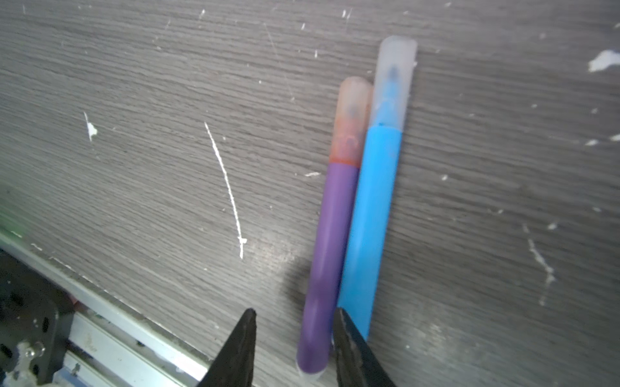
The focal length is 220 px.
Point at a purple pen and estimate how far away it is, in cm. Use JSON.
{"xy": [356, 89], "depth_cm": 9.9}
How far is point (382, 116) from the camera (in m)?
0.09
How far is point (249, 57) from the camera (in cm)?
12.0
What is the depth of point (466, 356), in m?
0.09
